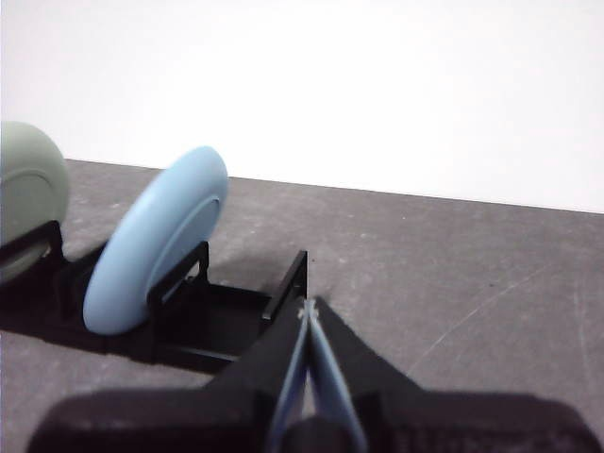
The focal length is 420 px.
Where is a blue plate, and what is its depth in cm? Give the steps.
Location: (175, 214)
Edges: (88, 327), (220, 158)
Size in the image = sqrt((220 - 88)^2 + (327 - 158)^2) = 214 px
Actual size: about 18.0 cm
Distance = focal length * actual size / size in the image = 420 * 18.0 / 214 = 35.3 cm
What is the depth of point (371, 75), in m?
0.751
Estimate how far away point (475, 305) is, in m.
0.490
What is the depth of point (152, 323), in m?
0.385
